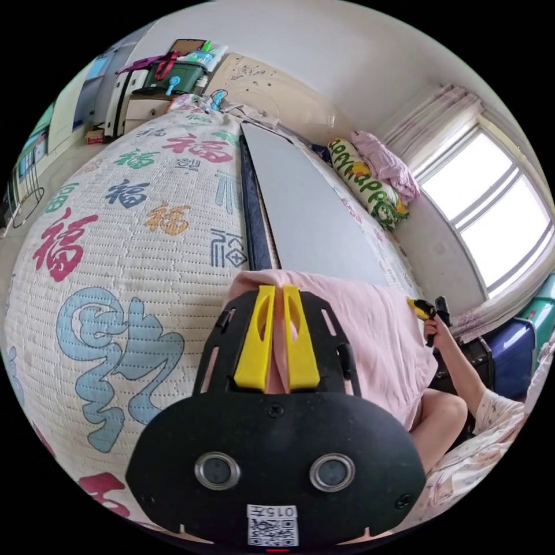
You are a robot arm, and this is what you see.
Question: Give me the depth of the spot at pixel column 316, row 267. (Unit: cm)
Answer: Depth: 30.8 centimetres.

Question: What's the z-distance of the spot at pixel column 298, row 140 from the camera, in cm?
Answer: It's about 141.0 centimetres away.

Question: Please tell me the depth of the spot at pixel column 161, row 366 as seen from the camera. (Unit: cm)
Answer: About 13.4 centimetres.

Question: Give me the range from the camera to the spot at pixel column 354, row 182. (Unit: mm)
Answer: It's about 1220 millimetres away.

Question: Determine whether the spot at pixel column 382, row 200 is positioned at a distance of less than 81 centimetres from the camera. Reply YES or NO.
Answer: NO

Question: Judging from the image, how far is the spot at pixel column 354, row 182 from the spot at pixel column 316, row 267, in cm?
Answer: Around 139.6 centimetres.

